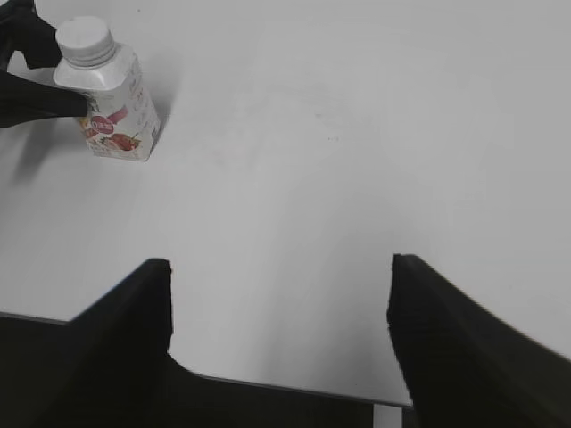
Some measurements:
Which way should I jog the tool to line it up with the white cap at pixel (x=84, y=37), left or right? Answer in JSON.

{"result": "left"}

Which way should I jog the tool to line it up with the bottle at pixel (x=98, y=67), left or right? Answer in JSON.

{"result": "left"}

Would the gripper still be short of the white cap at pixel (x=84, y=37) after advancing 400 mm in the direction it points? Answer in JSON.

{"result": false}

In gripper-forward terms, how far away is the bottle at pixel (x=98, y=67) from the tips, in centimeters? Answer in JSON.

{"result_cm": 25.9}

